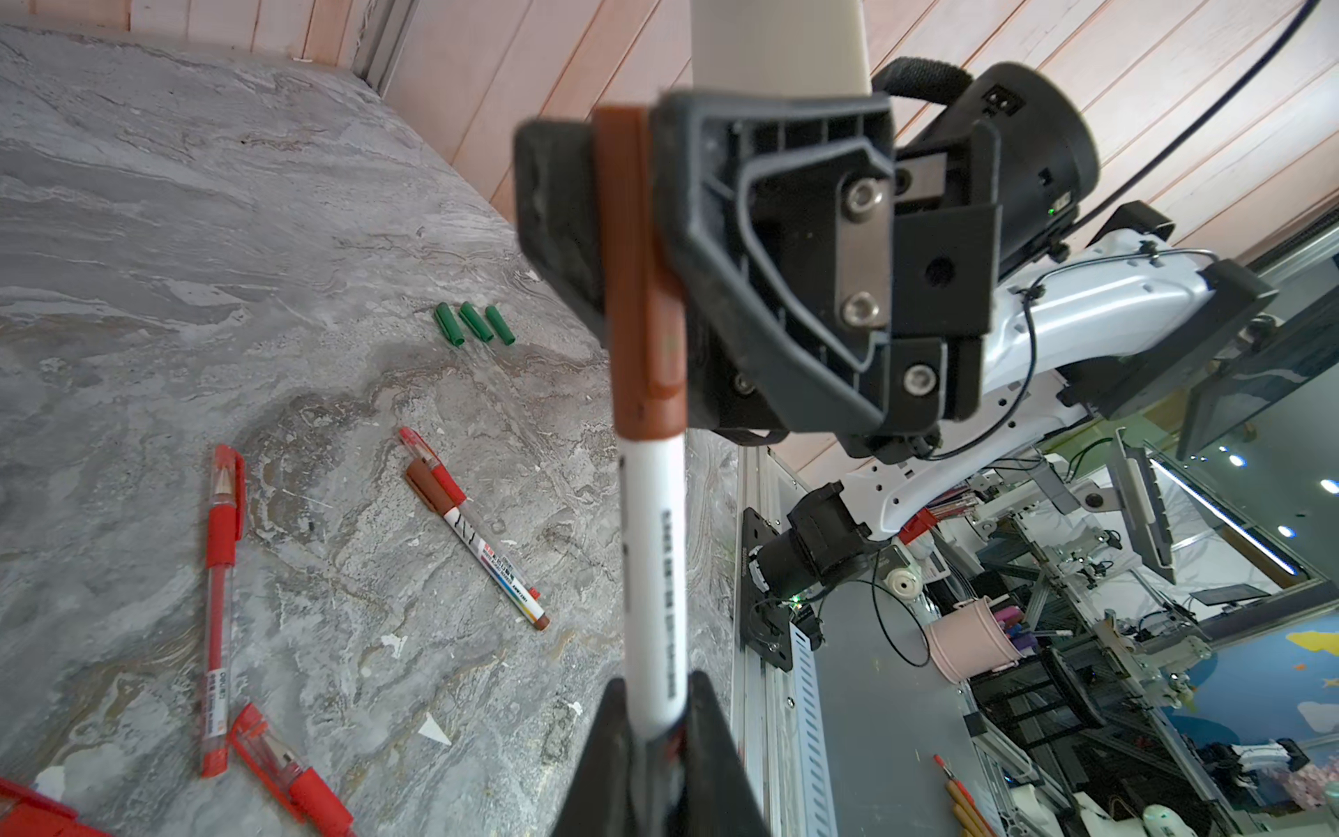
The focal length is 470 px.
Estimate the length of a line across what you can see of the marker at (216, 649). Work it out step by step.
Real span ~ 14.4 cm
Edge pixels: (208, 776), (231, 449)
Span in pixels = sqrt((231 - 208)**2 + (776 - 449)**2) = 328 px
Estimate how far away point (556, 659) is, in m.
0.320
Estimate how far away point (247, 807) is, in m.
0.190
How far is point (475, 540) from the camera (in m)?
0.319
